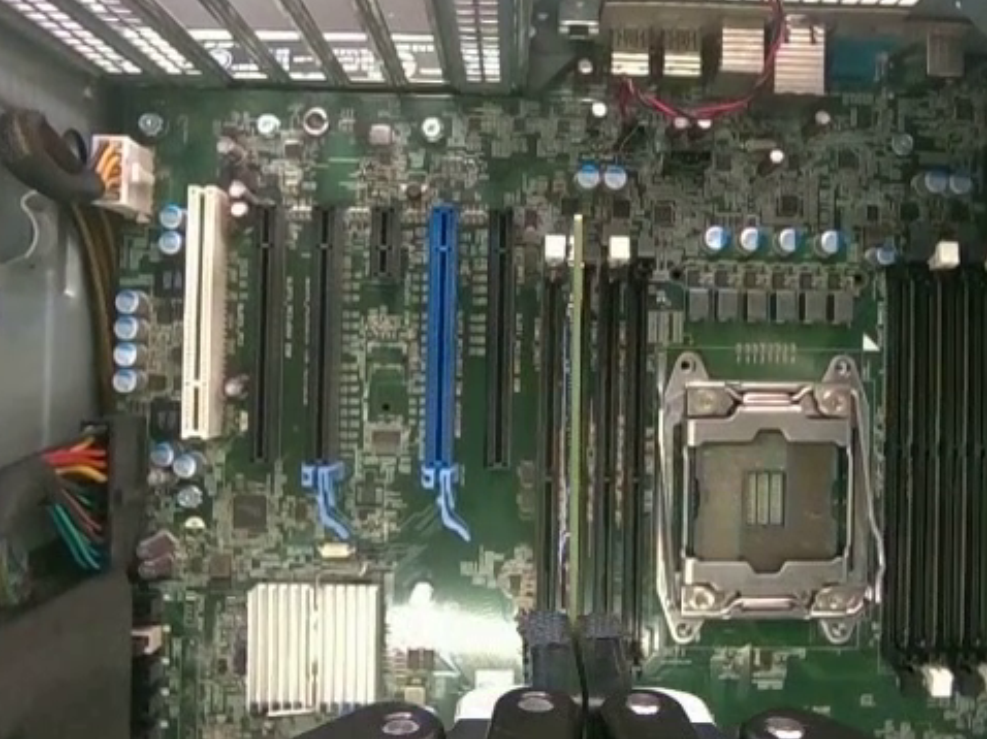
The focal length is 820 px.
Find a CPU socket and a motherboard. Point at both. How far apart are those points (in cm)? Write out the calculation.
CPU socket: at (765, 512), depth ≈ 29.0 cm
Motherboard: at (471, 362), depth ≈ 29.1 cm
Offset in the image plane ≈ 11.8 cm
Depth offset = 29.1 - 29.0 = 0.1 cm
Total distance = √(offset in the image plane² + depth offset²) = √(11.8² + 0.1²) = 11.8 cm
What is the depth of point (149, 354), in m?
0.29
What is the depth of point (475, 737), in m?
0.10
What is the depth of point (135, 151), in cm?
27.3
